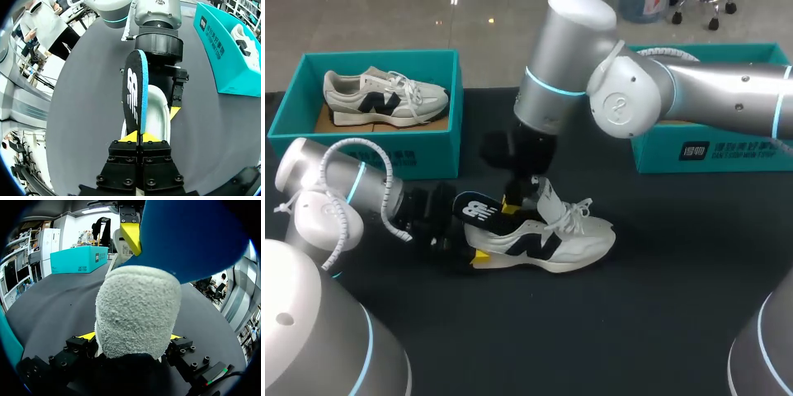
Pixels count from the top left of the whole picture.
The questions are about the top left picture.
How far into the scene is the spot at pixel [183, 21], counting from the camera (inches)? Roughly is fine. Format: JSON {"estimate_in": 13}
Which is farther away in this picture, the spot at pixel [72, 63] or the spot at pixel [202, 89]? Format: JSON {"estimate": "spot at pixel [72, 63]"}
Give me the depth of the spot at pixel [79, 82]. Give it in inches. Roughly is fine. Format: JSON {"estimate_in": 13}
